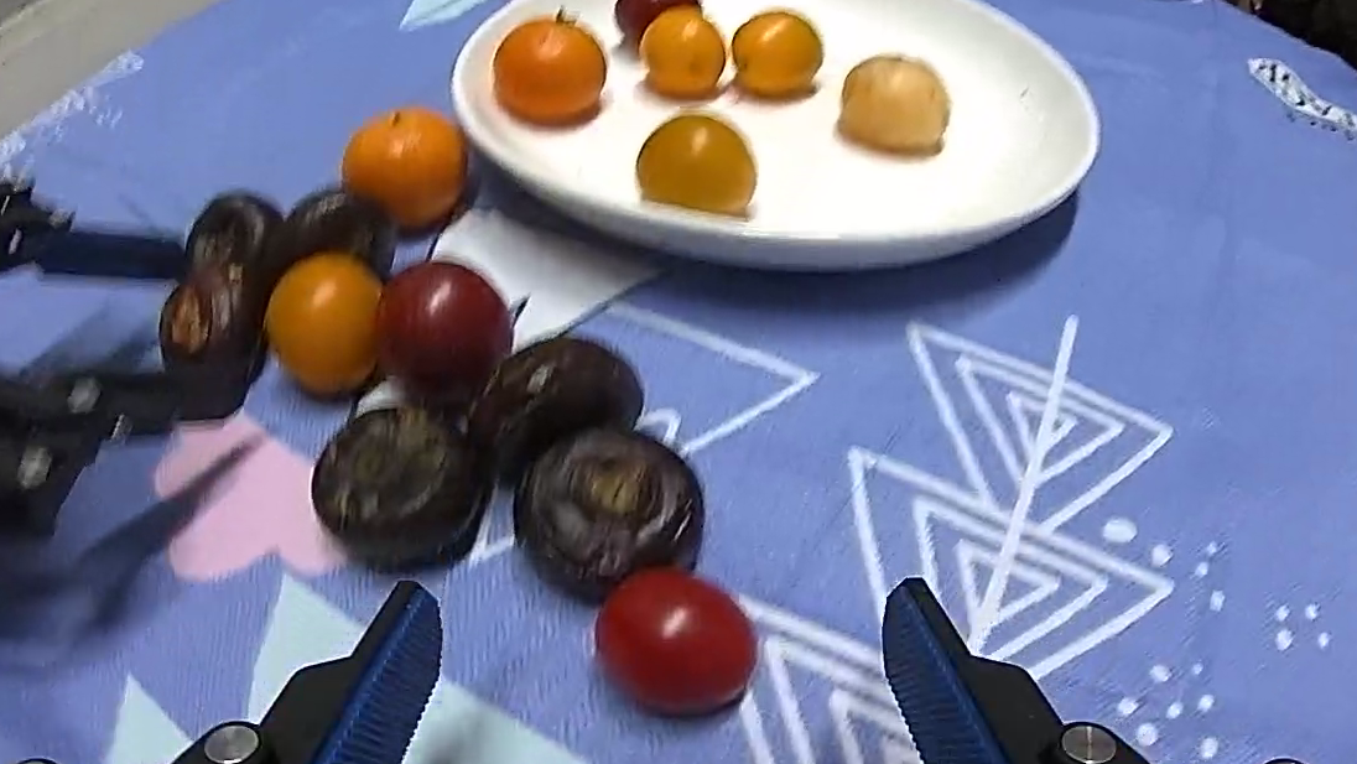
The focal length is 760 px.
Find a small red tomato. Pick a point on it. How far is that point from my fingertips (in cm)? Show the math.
Where the fingertips would meet: at (672, 604), depth ≈ 12.9 cm
Small red tomato: at (676, 638), depth ≈ 13.6 cm
Ahead = object depth − fingertip depth = 13.6 − 12.9 = 0.7 cm
Right of the fingertips ≈ 0.1 cm
Down from the fingertips ≈ 0.9 cm
Total distance = √(ahead² + right² + down²) = √(0.7² + 0.1² + 0.9²) = 1.1 cm
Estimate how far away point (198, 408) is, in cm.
17.1
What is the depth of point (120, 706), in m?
0.14
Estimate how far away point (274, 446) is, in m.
0.20
